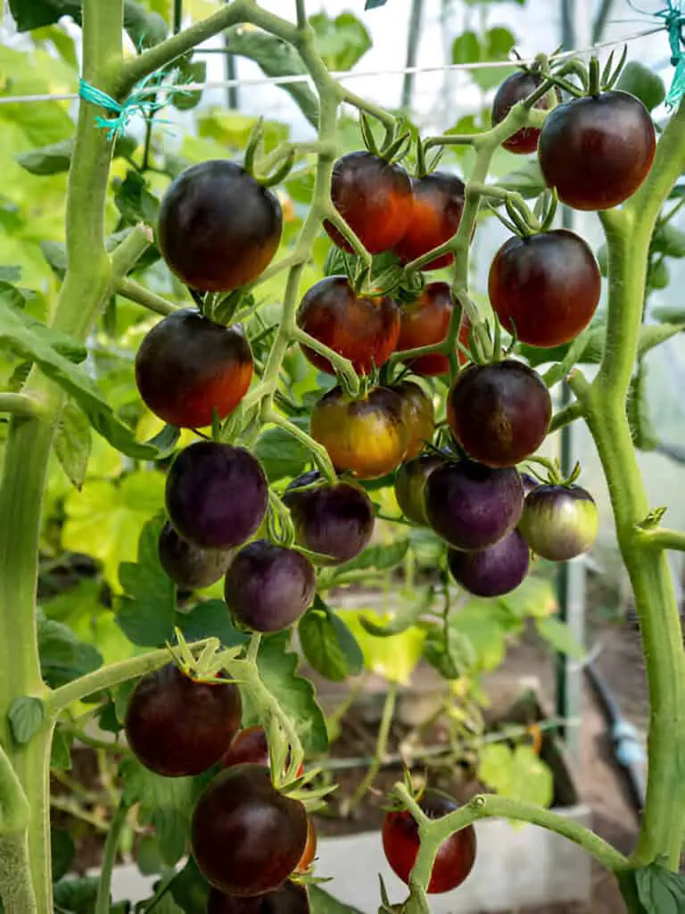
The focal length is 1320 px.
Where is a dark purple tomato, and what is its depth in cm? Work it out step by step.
Position in the image: (218, 226)
Opposite edges: (218, 159), (218, 291)
Apparent size = 291 - 159 = 132 px
True size ~ 4.5 cm
Depth = focal length * true size / apparent size = 1320 * 4.5 / 132 = 45.0 cm
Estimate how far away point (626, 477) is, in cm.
63.3
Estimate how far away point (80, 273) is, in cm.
53.4
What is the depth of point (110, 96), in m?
0.51
